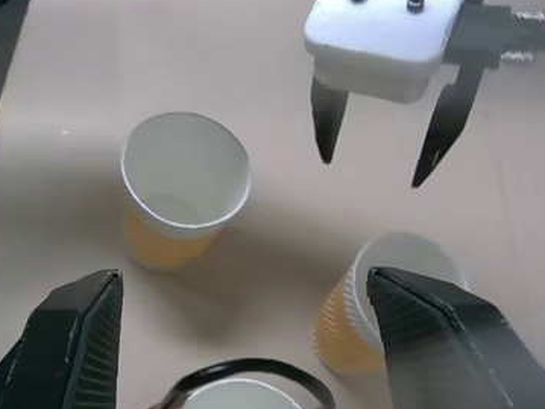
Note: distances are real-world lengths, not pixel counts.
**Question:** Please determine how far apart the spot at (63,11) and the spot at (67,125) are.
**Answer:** 110 millimeters

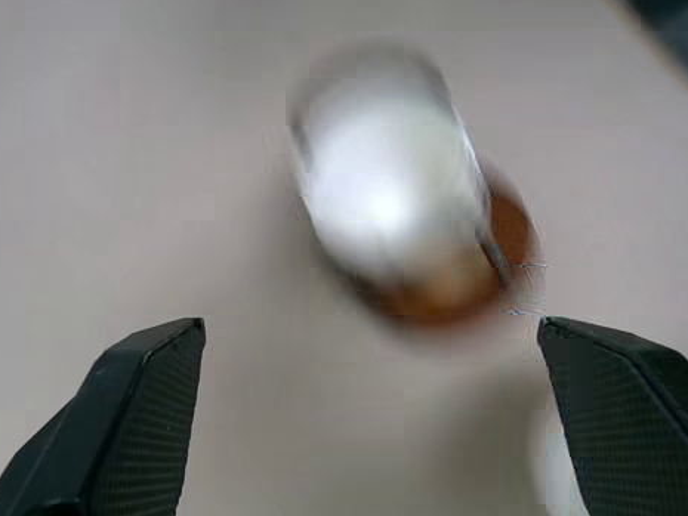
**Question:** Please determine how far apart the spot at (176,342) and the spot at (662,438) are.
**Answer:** 64 millimeters

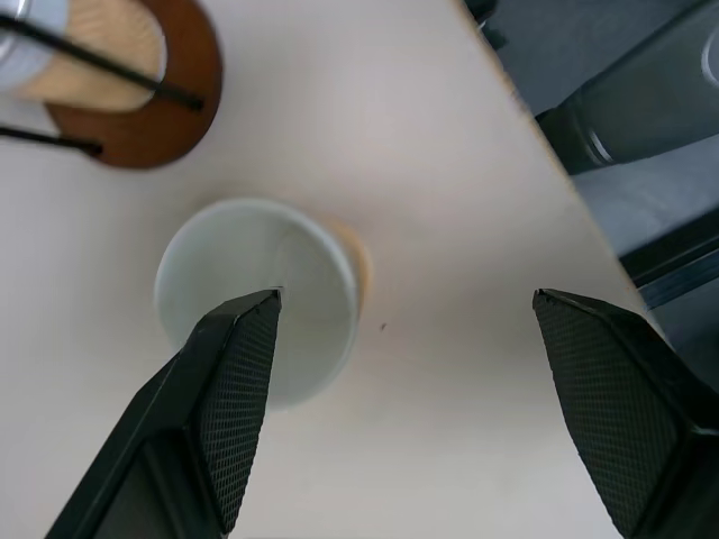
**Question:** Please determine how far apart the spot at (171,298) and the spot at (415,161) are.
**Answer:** 133 millimeters

